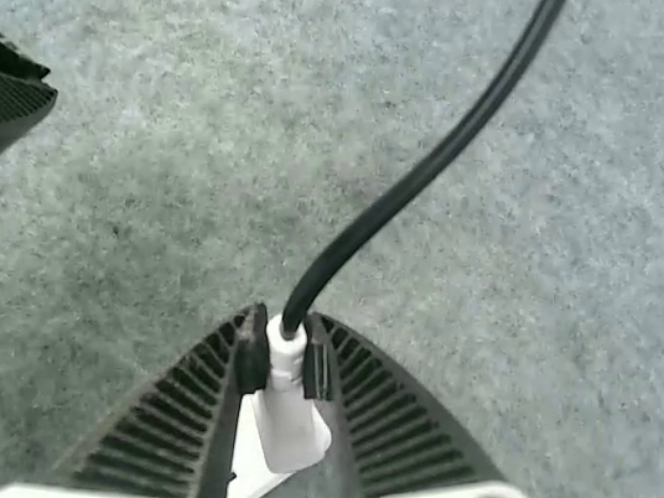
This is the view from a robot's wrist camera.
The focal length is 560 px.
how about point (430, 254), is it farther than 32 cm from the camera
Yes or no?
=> No
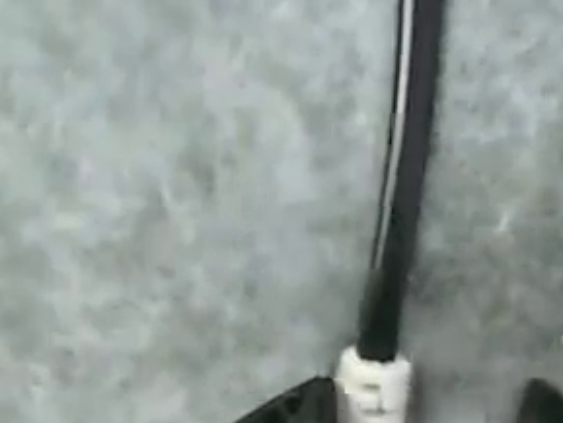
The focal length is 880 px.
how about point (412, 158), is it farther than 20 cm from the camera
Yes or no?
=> No
